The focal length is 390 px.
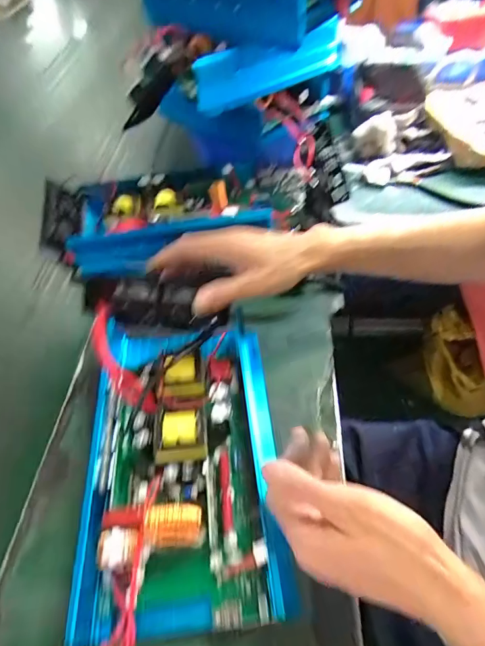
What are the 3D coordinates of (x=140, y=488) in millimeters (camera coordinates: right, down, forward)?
(-86, 139, 330)

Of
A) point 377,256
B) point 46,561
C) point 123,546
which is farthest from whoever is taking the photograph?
point 377,256

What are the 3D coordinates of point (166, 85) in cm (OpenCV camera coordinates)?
(-10.0, -31.3, 51.2)

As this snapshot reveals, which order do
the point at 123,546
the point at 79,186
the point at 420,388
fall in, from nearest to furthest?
the point at 123,546
the point at 79,186
the point at 420,388

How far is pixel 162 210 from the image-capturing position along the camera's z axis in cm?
53.4

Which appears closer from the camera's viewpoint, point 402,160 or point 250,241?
point 250,241

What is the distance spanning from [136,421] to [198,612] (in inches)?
6.00

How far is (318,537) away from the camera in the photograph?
0.797 feet

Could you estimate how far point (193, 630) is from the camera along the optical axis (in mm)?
280

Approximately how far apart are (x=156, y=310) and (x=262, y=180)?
393 millimetres

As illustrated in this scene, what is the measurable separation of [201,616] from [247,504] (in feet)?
0.270

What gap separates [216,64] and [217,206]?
16.8 centimetres

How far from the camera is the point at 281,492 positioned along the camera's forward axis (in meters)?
0.262

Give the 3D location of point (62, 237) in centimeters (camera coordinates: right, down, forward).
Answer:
(-23.1, -10.9, 50.0)

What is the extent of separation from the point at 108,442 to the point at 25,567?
11.0 cm

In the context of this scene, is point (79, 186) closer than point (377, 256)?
No

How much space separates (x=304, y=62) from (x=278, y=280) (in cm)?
37.7

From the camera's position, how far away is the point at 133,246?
0.498 meters

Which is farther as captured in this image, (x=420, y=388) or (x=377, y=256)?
(x=420, y=388)

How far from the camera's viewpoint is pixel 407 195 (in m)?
0.593

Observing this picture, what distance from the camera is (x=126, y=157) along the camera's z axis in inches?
30.53

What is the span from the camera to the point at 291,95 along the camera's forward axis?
556 mm

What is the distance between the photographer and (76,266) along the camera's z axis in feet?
1.678
